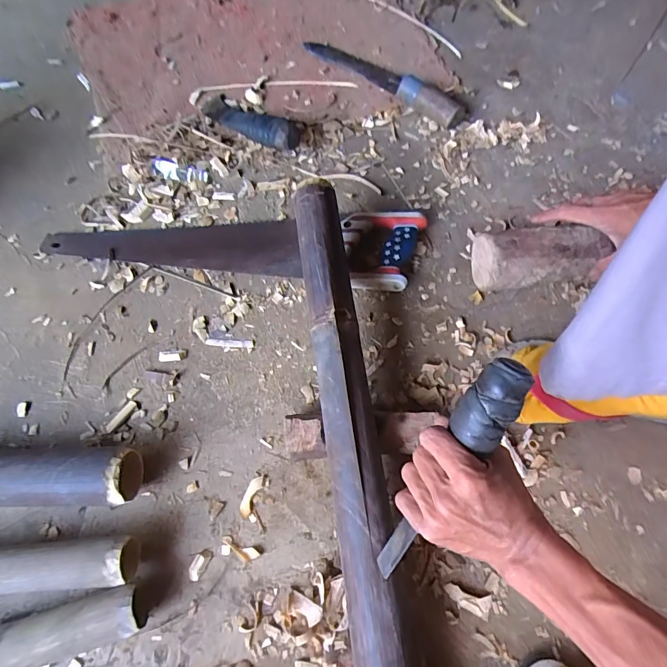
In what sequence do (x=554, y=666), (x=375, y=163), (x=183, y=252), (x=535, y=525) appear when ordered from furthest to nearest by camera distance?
1. (x=375, y=163)
2. (x=183, y=252)
3. (x=554, y=666)
4. (x=535, y=525)

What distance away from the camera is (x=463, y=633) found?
401mm

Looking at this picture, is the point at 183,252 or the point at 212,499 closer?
the point at 212,499

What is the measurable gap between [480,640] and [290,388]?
12.30 inches

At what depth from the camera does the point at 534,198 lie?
595mm

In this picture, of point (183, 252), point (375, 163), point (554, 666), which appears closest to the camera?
point (554, 666)

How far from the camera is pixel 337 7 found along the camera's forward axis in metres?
0.75

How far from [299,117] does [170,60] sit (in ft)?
0.89

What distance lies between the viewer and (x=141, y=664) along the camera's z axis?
1.294 ft

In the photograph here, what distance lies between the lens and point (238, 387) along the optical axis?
50.5cm

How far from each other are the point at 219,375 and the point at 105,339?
0.515ft

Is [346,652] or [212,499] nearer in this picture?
[346,652]

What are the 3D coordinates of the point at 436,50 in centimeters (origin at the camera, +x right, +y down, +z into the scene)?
(17.1, -47.3, 70.3)

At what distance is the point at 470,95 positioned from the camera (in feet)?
2.18

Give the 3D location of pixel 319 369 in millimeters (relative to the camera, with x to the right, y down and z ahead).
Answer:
(-14, 37, 435)

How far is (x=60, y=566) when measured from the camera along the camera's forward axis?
387mm

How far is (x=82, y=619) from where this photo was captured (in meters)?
0.37

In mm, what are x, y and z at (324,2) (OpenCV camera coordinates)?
(-17, -597, 760)

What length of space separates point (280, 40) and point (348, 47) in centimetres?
12.1

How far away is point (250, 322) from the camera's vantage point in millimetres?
536

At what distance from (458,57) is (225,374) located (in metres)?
0.63

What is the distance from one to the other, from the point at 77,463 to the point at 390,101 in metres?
0.65

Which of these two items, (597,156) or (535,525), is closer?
(535,525)
